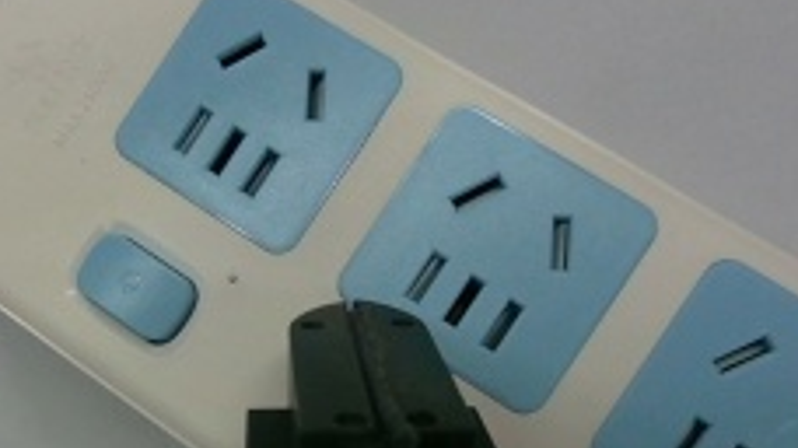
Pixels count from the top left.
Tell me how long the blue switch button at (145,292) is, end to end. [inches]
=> 0.7 in
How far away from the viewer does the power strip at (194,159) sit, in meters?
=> 0.117 m
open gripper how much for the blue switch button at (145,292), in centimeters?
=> 1.1 cm
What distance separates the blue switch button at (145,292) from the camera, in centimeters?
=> 11.5 cm
